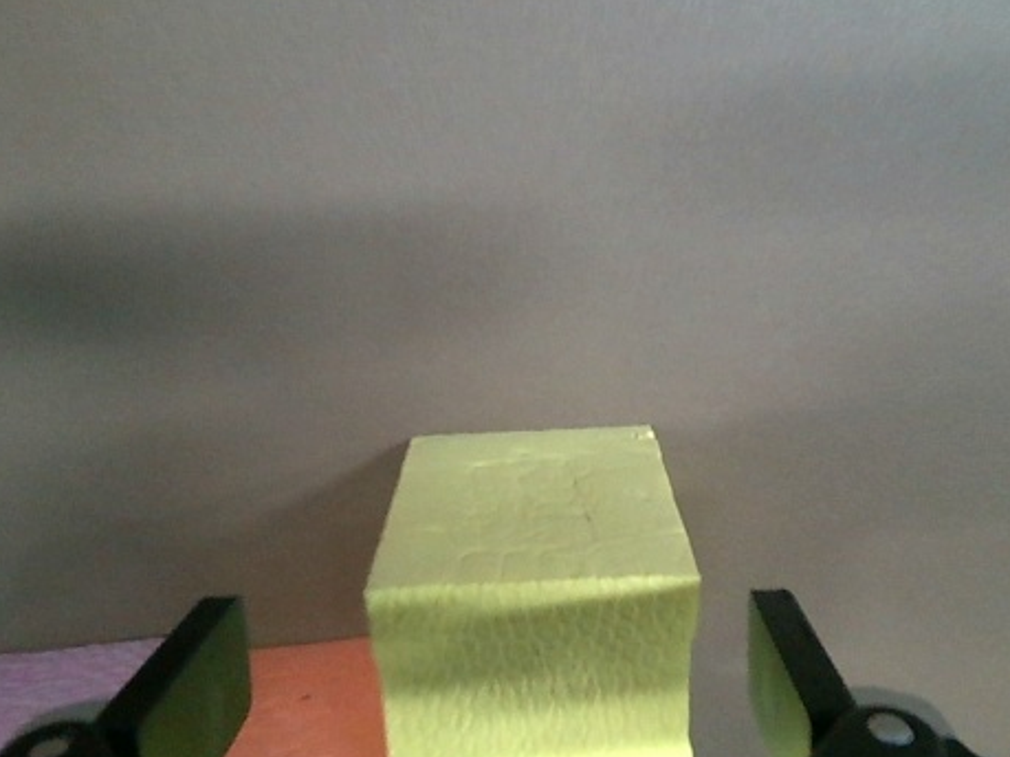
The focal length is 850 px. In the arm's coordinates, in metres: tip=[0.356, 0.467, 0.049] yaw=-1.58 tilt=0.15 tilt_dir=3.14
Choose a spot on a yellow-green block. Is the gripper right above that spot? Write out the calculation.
Yellow-green block: at (533, 619)
Going straight down, the gripper lands at: (501, 603)
Offset right in the picture: about 0.006 m
Offset up in the picture: about 0.009 m
Picture right, in the arm's axes = (cos(yaw), sin(yaw)) = (cos(-1.58), sin(-1.58)) = (-0.009, -1.000)
Picture up, in the arm's axes = (-sin(yaw), cos(yaw)) = (1.000, -0.009)
Move = offset right * picture right + offset up * picture up = 0.006 * (-0.009, -1.000) + 0.009 * (1.000, -0.009) = (0.009, -0.006) m
New position = tip + move = (0.356, 0.467) + (0.009, -0.006) = (0.365, 0.461) m
Distance to move = sqrt(0.009^2 + (-0.006)^2) = 0.011 m
Lined up (within 0.02 m)? 0.011 < 0.02, so yes
